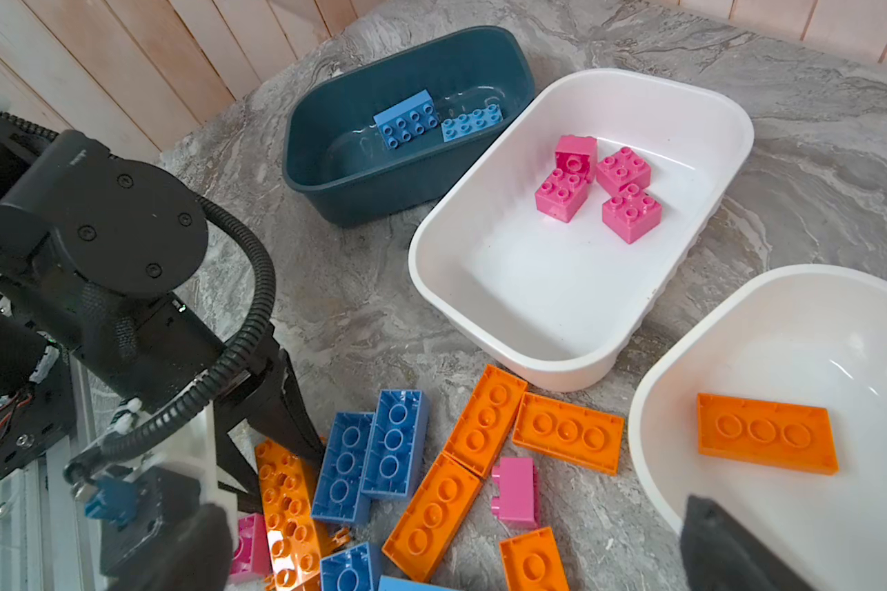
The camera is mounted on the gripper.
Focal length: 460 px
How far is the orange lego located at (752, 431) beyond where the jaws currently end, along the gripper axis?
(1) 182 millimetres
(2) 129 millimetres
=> 2
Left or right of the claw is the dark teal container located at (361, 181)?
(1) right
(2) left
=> 2
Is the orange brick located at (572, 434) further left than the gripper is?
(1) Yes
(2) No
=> 2
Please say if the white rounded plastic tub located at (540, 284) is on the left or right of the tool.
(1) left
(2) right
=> 2
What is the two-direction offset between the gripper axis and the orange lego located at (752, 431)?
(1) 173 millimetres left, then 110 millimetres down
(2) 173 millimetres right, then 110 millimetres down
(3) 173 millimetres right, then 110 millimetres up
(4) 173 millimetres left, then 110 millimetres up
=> 2
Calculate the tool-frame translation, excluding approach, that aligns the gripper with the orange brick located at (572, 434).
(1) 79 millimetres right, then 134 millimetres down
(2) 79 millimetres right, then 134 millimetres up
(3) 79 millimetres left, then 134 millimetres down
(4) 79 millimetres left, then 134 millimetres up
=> 1
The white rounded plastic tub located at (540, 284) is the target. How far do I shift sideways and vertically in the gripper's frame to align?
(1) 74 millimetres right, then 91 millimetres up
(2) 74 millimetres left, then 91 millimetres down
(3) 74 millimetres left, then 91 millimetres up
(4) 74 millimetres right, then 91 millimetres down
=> 4
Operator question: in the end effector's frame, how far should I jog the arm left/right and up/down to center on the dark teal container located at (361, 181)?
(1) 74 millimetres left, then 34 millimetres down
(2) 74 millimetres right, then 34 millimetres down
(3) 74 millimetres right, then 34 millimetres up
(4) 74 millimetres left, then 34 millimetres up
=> 1
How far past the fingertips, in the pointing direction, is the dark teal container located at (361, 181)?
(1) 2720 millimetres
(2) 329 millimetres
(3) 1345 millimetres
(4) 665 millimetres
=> 2
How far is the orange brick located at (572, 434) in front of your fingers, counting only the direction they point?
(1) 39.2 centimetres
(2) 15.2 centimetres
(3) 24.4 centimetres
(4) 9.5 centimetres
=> 2
